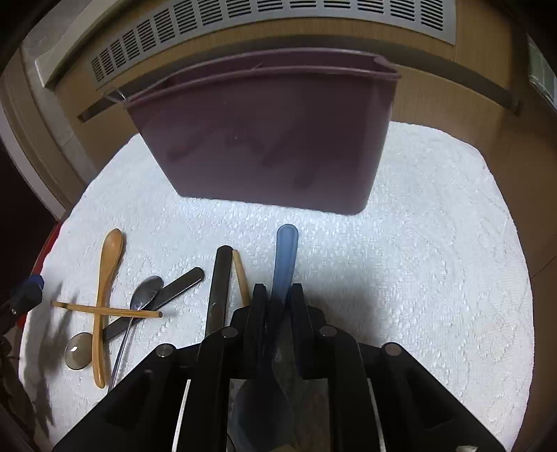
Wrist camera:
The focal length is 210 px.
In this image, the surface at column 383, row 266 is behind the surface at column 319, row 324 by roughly 3.9 cm.
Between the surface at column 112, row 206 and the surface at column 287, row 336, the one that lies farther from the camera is the surface at column 112, row 206.
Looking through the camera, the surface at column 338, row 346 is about 7.0 cm away.
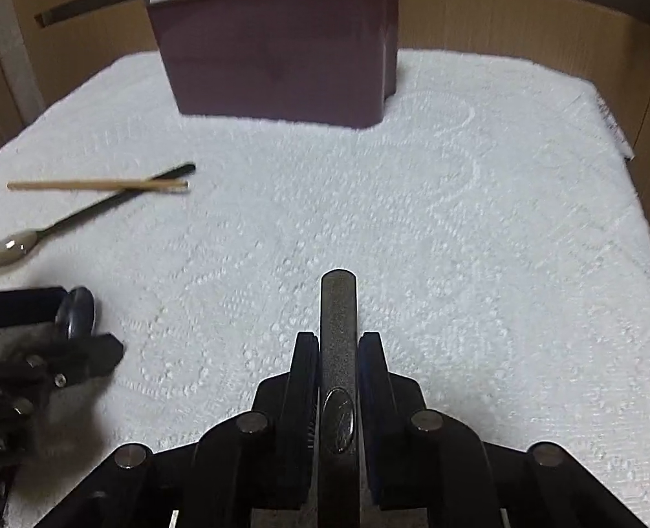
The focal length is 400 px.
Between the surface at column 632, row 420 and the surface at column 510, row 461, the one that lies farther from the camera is the surface at column 632, row 420.
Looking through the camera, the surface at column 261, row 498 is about 6.8 cm away.
